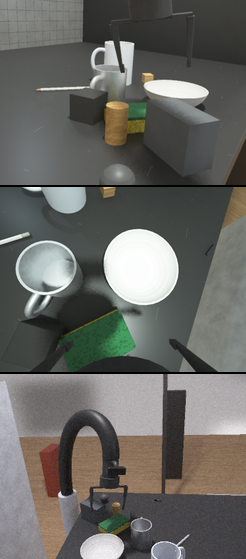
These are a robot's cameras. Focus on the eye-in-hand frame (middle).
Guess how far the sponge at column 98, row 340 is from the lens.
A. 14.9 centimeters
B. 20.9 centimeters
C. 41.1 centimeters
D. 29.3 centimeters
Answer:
B
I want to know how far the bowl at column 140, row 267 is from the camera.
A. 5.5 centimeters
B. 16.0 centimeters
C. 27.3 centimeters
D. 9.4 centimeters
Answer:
C
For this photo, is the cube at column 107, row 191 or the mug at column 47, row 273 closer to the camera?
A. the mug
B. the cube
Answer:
A
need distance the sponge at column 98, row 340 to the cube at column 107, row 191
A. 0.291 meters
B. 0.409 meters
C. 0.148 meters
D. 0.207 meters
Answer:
A
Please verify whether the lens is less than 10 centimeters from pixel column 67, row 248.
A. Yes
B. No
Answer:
B
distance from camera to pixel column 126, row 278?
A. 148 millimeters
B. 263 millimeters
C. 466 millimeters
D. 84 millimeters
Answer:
B
